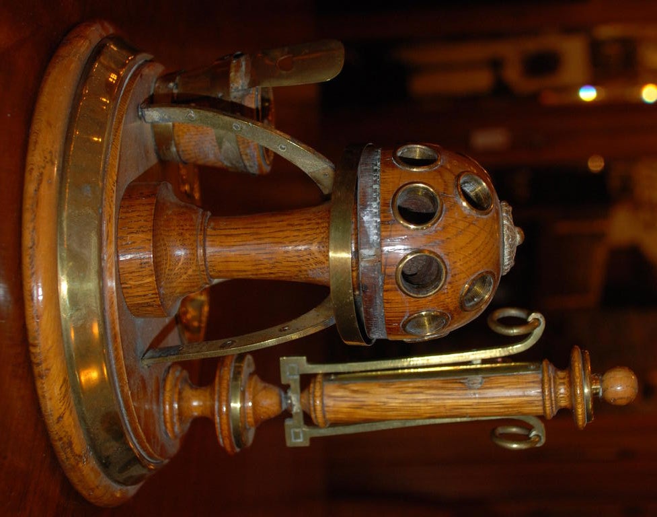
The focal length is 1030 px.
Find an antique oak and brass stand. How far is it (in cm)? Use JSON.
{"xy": [173, 253], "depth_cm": 43.9}
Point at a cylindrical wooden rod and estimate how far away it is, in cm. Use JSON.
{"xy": [465, 393], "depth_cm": 46.3}
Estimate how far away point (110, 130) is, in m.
0.430
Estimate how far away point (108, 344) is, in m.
0.423
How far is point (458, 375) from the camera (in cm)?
47.0
